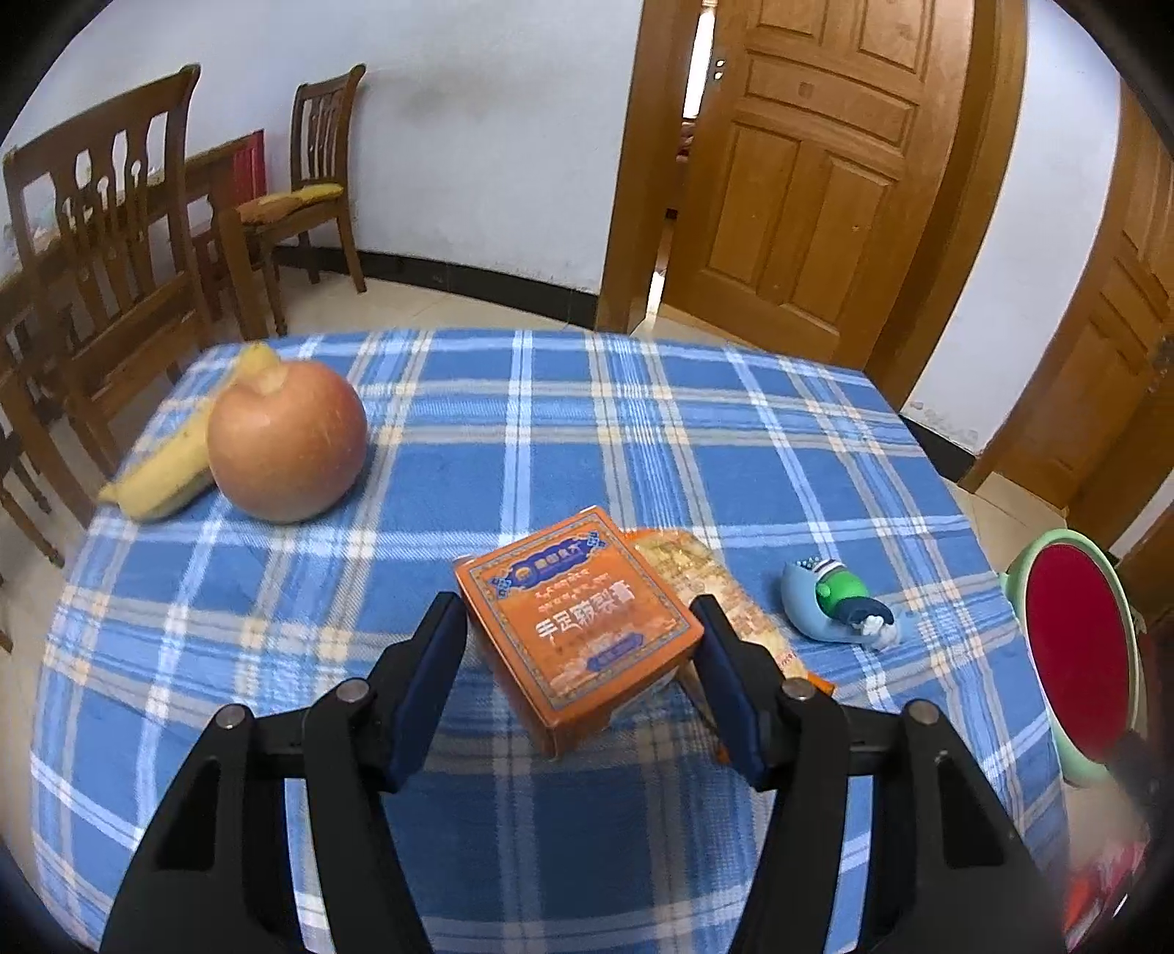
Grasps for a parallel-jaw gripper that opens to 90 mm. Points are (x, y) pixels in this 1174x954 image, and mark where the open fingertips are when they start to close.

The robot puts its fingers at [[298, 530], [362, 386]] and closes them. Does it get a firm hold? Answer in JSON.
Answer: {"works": true}

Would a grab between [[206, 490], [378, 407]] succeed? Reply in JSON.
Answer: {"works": true}

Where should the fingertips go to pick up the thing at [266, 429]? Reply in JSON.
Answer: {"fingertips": [[205, 492], [377, 403]]}

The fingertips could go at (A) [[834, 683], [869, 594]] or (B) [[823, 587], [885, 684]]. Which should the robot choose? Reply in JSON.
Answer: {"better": "A", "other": "finger_hits_object"}

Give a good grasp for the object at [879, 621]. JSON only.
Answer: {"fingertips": [[756, 580], [911, 638]]}

